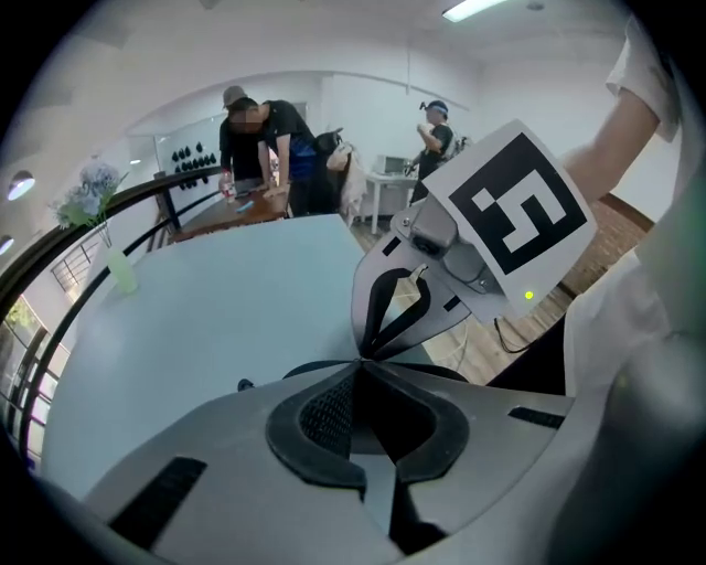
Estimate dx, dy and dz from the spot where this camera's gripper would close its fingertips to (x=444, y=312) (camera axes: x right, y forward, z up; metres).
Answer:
(0.056, 0.004, 0.029)

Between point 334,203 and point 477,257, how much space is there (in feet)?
3.91

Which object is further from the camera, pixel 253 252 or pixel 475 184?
pixel 253 252

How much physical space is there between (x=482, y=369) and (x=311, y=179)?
1.88 m

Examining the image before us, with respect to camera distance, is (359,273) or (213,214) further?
(213,214)

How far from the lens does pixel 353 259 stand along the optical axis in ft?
1.05

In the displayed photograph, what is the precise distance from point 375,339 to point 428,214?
0.372ft

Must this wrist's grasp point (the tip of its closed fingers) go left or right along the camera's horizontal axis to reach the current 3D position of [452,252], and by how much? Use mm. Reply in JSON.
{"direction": "right", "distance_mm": 50}

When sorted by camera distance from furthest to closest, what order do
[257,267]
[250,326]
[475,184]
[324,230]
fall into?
1. [324,230]
2. [257,267]
3. [250,326]
4. [475,184]

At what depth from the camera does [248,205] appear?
0.76 meters

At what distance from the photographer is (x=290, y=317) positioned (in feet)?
0.69

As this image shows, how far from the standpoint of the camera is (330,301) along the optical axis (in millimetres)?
234

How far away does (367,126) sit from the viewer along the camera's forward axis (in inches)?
69.40

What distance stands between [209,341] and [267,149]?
1457 millimetres

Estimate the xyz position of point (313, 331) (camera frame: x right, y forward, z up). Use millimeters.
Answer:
(-53, 194, -62)

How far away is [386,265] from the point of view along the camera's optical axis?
12.7 centimetres

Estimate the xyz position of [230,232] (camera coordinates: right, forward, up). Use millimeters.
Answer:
(-403, 443, 153)

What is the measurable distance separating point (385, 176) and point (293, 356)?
2.25m

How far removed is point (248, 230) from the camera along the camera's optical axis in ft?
1.47

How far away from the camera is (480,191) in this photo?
2.39 inches

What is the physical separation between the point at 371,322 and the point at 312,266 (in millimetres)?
197

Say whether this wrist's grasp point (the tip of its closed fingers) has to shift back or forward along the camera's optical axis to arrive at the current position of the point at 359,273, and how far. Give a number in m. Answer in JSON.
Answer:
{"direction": "forward", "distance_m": 0.029}

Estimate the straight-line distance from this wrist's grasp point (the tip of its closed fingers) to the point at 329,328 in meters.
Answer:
0.10

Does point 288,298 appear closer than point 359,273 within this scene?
No

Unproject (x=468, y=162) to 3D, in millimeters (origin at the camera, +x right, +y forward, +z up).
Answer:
(53, 61, 56)

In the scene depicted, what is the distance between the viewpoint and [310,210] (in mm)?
1333

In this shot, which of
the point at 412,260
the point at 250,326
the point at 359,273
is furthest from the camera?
the point at 250,326
